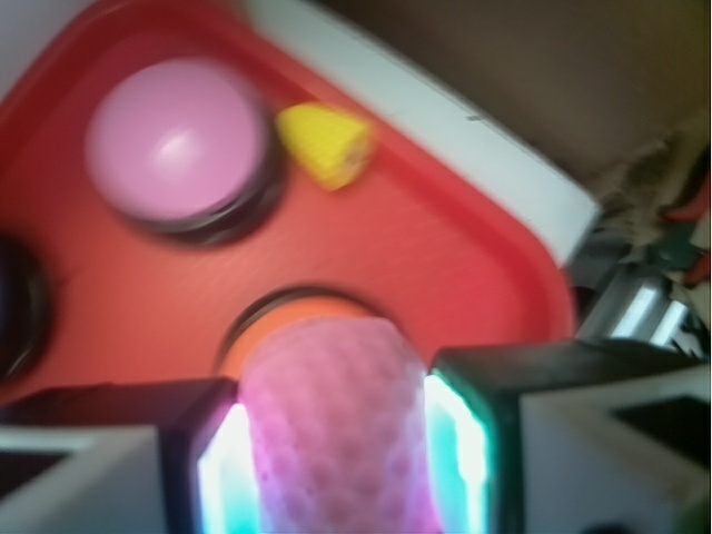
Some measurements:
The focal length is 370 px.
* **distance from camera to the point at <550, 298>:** 165 mm
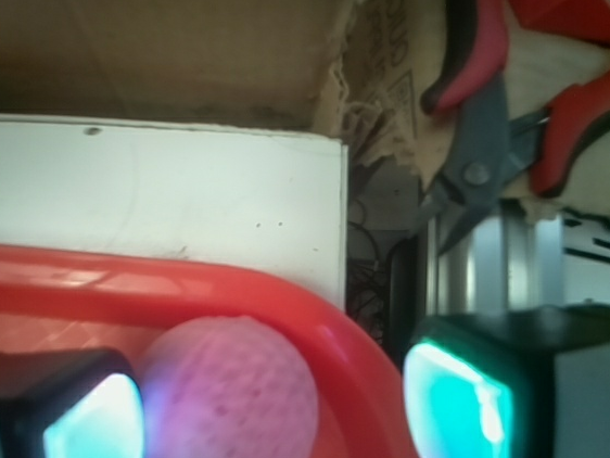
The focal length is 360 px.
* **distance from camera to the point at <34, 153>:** 105 mm
